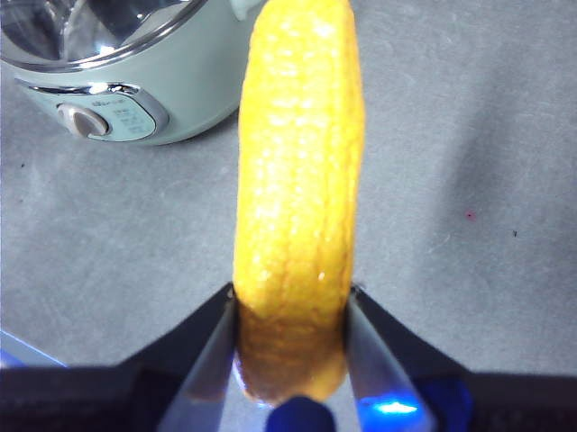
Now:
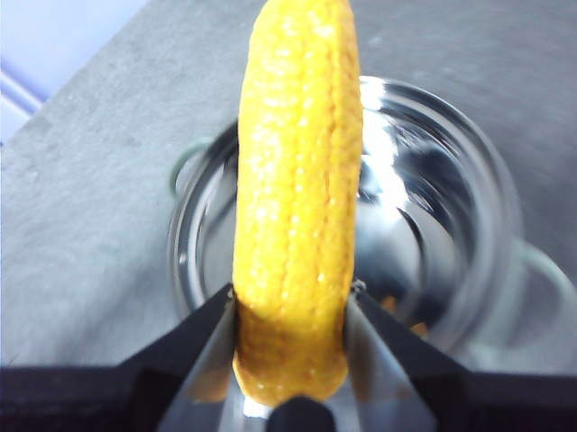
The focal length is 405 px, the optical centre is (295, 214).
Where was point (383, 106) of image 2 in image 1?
out of view
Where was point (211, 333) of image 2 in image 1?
on the gripper
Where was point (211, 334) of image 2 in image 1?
on the gripper
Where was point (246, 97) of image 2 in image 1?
moved
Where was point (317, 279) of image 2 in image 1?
moved
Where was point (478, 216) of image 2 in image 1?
out of view
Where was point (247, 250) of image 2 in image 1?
moved
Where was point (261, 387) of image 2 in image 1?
moved
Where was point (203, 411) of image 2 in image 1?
on the gripper
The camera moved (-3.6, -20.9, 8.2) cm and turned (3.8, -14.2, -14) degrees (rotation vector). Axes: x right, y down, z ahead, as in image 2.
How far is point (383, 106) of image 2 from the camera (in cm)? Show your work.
Match in image 1: out of view, so can't triangulate
Depth ≈ 28.6 cm
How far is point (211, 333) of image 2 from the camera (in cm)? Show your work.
Match in image 1: it moves with the camera, so can't triangulate
Depth ≈ 9.4 cm
